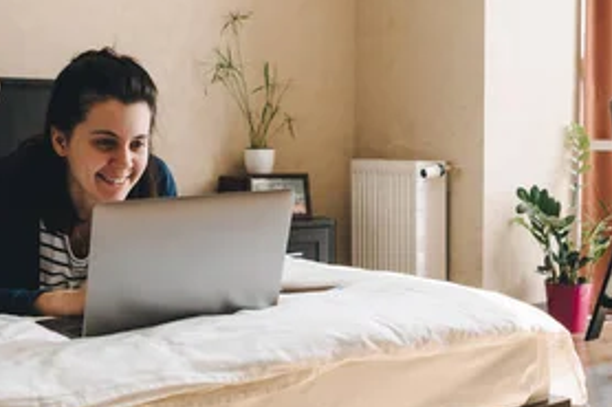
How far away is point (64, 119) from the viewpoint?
1.66 meters

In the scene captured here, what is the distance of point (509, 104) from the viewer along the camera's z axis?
3607 millimetres

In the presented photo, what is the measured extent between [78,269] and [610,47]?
283 cm

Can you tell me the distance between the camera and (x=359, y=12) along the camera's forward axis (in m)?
4.09

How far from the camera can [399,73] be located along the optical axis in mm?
3882

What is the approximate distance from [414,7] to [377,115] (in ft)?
1.67

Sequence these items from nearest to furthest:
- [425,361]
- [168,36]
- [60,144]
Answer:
[425,361] < [60,144] < [168,36]

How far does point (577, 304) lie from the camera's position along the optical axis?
3.46 meters

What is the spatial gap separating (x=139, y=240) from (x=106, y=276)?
7cm

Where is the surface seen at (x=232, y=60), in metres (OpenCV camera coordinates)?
(-0.30, -0.59, 3.75)

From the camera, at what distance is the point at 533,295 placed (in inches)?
148

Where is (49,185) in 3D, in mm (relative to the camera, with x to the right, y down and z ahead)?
(-463, -33, 1679)

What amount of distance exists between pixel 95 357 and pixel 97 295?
5.6 inches

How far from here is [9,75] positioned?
3.24m

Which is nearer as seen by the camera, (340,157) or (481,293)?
(481,293)

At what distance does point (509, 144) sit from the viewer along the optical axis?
3.62 m

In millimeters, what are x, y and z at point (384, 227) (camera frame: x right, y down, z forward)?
(329, 101, 3728)

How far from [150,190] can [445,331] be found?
695mm

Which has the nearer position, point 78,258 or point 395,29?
point 78,258

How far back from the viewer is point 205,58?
3.68 m

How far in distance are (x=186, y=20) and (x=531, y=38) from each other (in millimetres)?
1419

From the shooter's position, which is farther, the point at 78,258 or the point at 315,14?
the point at 315,14

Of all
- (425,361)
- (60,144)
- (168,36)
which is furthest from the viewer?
(168,36)
